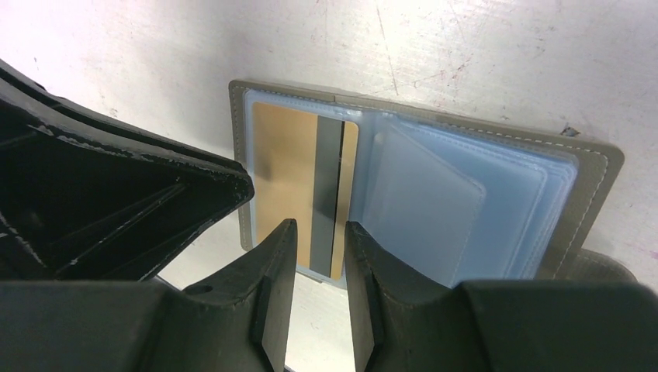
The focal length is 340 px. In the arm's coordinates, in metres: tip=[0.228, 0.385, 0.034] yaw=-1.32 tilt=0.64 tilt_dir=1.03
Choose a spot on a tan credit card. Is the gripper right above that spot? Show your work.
Tan credit card: at (305, 142)
Spot straight below the gripper: (335, 210)
Offset right in the picture ~ -0.016 m
Offset up in the picture ~ 0.032 m
Picture right, in the arm's axes = (cos(yaw), sin(yaw)) = (cos(-1.32), sin(-1.32)) = (0.248, -0.969)
Picture up, in the arm's axes = (-sin(yaw), cos(yaw)) = (0.969, 0.248)
Move = offset right * picture right + offset up * picture up = -0.016 * (0.248, -0.969) + 0.032 * (0.969, 0.248) = (0.027, 0.023) m
New position = tip + move = (0.228, 0.385) + (0.027, 0.023) = (0.255, 0.408) m
Distance to move = sqrt(0.027**2 + 0.023**2) = 0.035 m
Lined up (within 0.02 m)? 0.035 >= 0.02, so no
